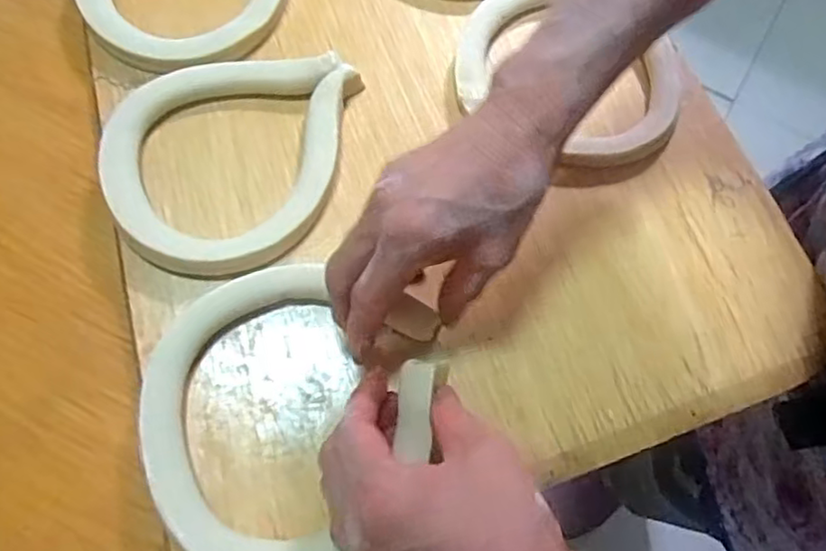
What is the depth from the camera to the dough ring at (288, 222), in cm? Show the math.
Edge pixels: (96, 165), (338, 165)
Physical span parallel to the image plane ≈ 15.0 cm
Span in the image = 338 − 96 = 242 px
Focal length ≈ 660 px
Distance from the camera = focal length × physical span ÷ span in the image = 660 × 15.0 ÷ 242 = 40.9 cm
